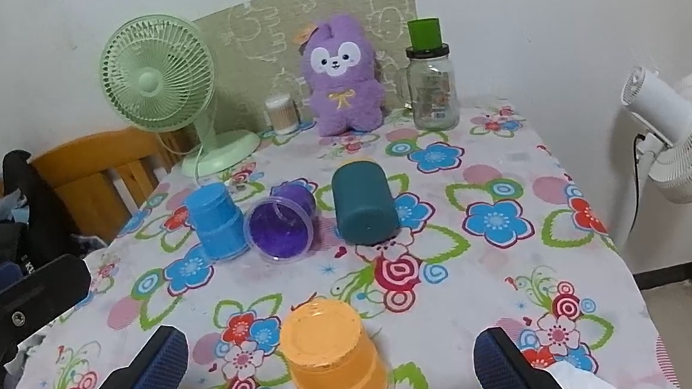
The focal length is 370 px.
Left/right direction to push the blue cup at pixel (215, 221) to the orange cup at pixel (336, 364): right.
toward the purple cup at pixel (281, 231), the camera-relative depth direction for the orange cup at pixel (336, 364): farther
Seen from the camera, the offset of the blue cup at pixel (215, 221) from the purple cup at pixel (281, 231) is 7.3 centimeters to the left, 1.2 centimeters up and 3.5 centimeters back.
